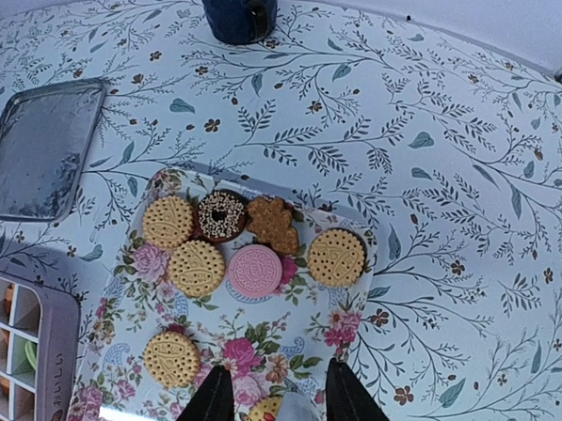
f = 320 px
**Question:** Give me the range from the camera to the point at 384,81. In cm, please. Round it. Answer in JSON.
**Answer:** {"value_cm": 33}

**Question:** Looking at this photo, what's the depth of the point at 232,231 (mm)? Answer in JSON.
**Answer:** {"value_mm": 259}

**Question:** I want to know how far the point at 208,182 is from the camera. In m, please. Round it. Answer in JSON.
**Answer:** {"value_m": 0.28}

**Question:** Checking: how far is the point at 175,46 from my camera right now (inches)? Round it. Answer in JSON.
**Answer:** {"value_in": 14}

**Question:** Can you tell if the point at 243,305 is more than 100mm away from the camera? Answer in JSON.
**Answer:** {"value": true}

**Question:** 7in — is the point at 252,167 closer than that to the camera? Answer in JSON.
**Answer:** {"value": false}

